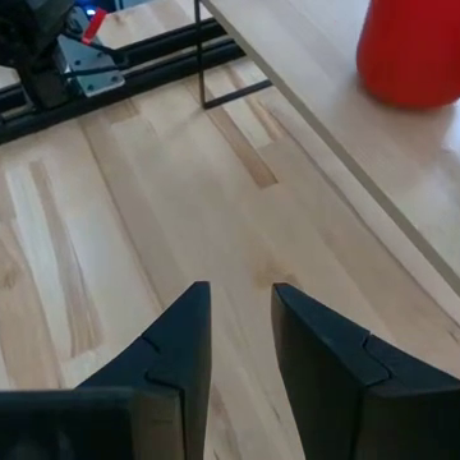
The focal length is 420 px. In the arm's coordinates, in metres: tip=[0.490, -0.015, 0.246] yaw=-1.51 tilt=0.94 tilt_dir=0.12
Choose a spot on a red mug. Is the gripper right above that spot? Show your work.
Red mug: pixel (431, 42)
Spot straight below the gripper: (251, 433)
Offset right in the image ~ 0.115 m
Offset up in the image ~ 0.185 m
Image right, in the arm's axes = (cos(yaw), sin(yaw)) = (cos(-1.51), sin(-1.51)) = (0.061, -0.998)
Image up, in the arm's axes = (-sin(yaw), cos(yaw)) = (0.998, 0.061)
Move = offset right * image right + offset up * image up = 0.115 * (0.061, -0.998) + 0.185 * (0.998, 0.061) = (0.192, -0.103) m
Target = tip + move = (0.490, -0.015) + (0.192, -0.103) = (0.682, -0.118) m
Length of the move = sqrt(0.192**2 + (-0.103)**2) = 0.218 m
Lined up (within 0.02 m)? 0.218 >= 0.02, so no
